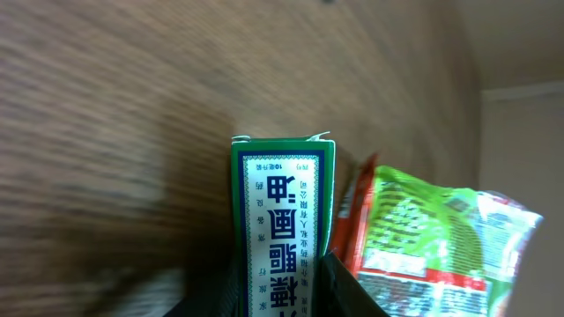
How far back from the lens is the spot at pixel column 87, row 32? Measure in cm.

It's 8 centimetres away.

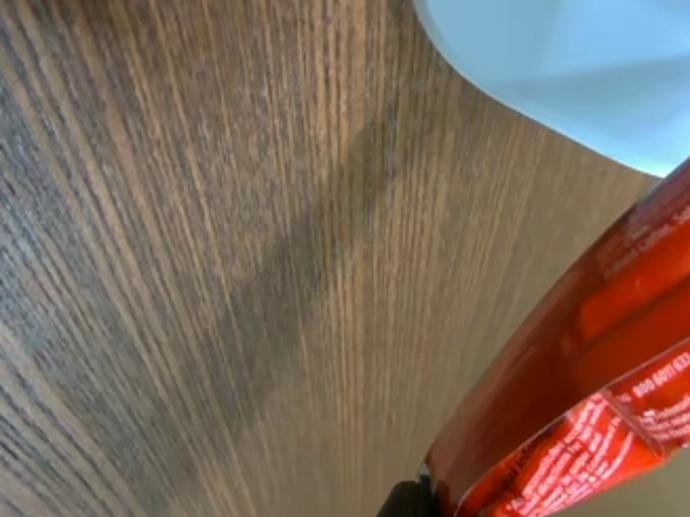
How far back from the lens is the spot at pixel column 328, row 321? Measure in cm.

It's 17 centimetres away.

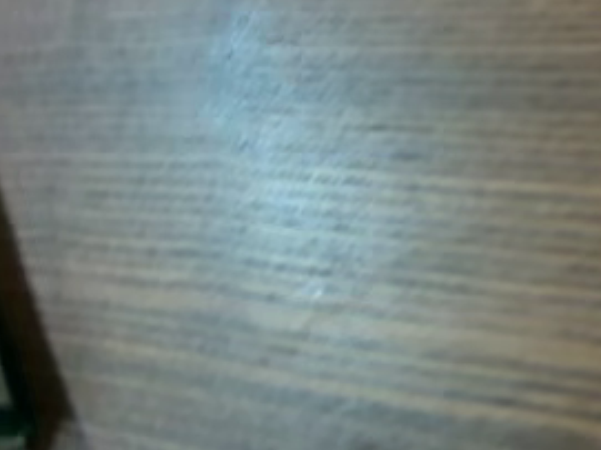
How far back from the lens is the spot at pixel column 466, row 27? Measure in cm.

It's 12 centimetres away.

